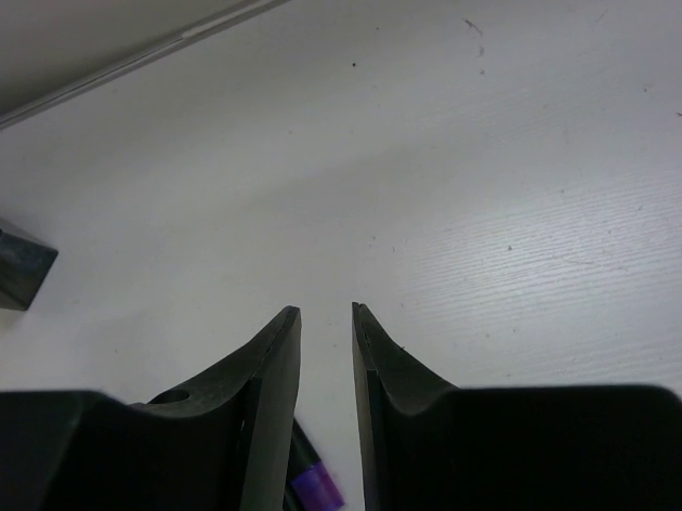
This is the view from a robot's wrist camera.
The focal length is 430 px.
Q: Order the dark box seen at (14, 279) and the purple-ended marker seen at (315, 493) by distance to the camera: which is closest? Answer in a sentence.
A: The closer one is the purple-ended marker.
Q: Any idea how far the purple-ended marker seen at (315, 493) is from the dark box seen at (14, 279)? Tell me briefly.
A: Roughly 37.4 centimetres.
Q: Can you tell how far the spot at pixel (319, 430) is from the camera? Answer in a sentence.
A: The depth is 31.0 centimetres.
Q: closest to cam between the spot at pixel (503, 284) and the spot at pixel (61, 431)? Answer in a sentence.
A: The spot at pixel (61, 431) is closer to the camera.
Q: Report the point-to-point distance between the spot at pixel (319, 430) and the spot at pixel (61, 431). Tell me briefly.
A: Straight line: 30.1 centimetres.
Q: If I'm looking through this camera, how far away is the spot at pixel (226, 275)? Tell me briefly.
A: 37.6 centimetres, roughly.
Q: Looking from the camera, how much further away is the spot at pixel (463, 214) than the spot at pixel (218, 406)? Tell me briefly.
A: 25.9 centimetres farther.
